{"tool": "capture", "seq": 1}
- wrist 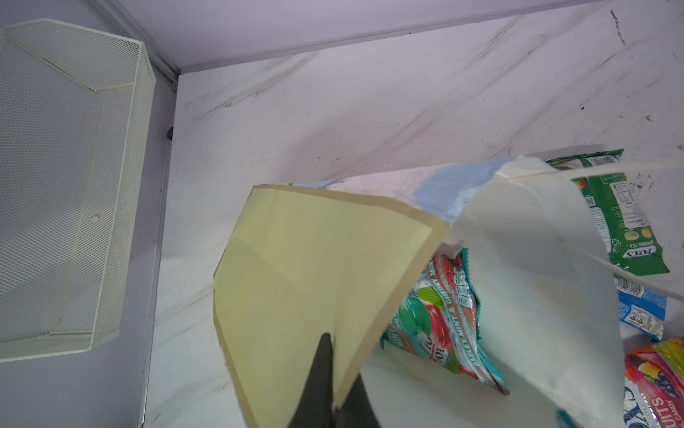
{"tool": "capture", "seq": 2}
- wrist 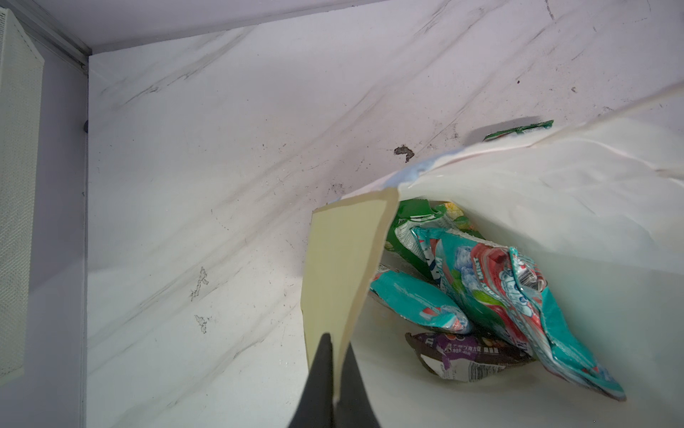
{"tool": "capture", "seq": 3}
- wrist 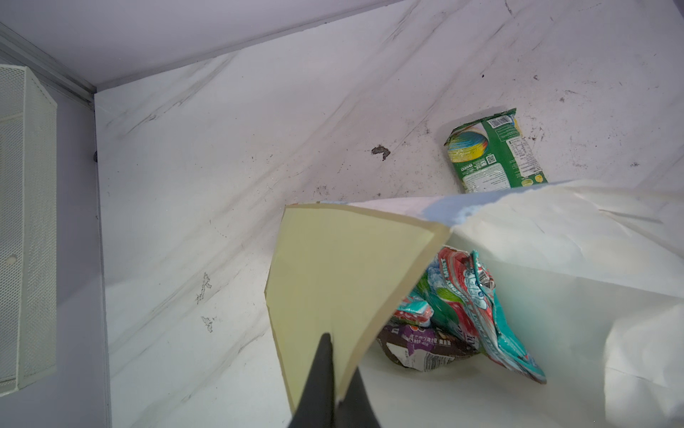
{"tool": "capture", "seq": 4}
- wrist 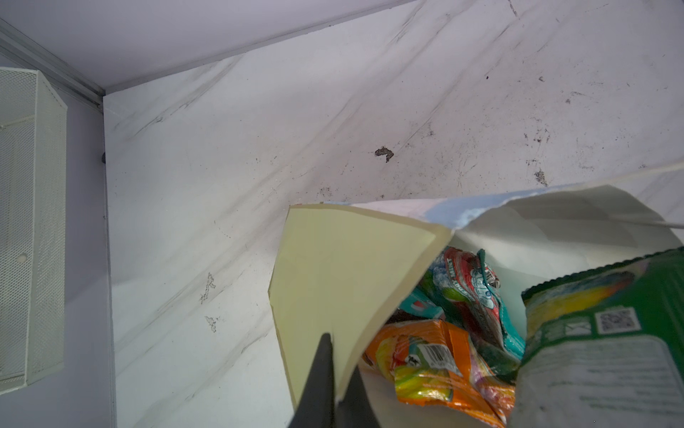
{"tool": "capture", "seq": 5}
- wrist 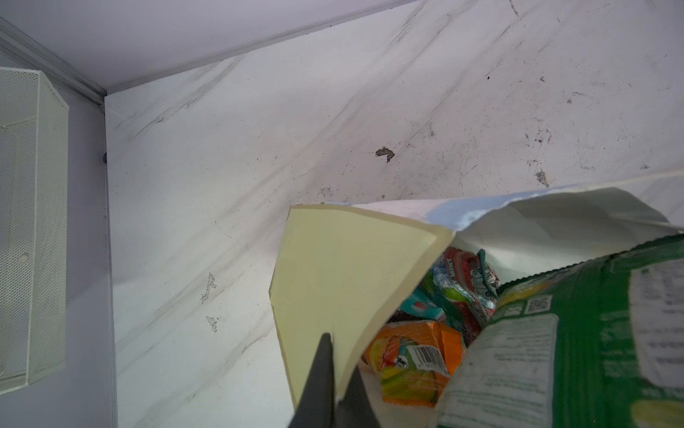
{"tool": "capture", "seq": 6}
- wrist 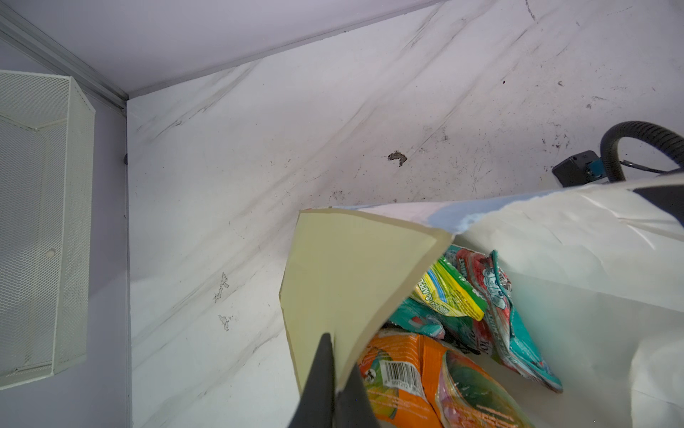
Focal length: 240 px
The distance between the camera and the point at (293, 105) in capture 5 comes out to 46cm.
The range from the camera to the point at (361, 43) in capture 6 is 48cm.
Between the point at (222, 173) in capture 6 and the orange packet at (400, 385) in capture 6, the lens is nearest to the orange packet at (400, 385) in capture 6.
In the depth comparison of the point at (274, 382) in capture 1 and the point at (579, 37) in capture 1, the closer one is the point at (274, 382) in capture 1.
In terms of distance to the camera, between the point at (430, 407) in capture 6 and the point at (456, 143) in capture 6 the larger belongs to the point at (456, 143) in capture 6.
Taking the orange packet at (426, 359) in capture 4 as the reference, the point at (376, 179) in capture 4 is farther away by 28cm.
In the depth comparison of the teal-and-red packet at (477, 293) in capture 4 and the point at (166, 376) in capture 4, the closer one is the teal-and-red packet at (477, 293) in capture 4.
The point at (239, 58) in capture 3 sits 48cm from the camera.
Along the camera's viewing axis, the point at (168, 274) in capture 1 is 43cm out.
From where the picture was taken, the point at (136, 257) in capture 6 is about 45cm away.
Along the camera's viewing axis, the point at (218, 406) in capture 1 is 37cm out.
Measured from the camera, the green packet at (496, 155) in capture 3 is 37cm away.
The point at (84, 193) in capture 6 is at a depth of 31cm.
